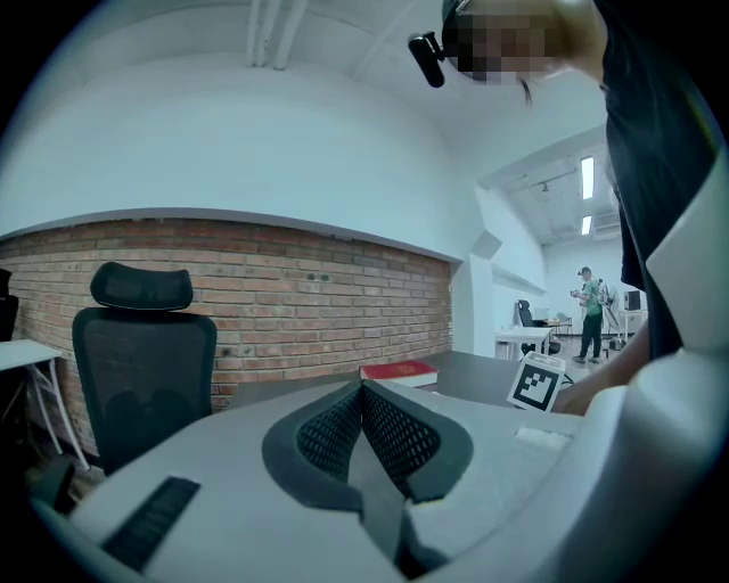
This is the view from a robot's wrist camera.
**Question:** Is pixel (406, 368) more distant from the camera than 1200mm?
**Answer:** No

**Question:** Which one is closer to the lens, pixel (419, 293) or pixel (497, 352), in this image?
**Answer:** That would be pixel (419, 293).

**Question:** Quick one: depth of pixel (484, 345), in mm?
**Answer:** Roughly 1243mm from the viewpoint.

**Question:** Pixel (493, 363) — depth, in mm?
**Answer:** Its depth is about 748mm.

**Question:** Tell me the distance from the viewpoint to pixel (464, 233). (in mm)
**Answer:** The camera is 1261mm from pixel (464, 233).

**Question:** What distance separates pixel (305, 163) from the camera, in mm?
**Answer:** It's roughly 730mm from the lens.

